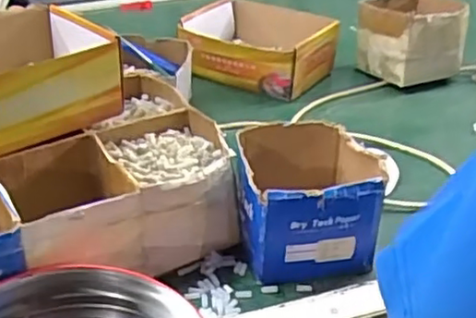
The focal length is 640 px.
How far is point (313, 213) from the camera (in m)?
0.646
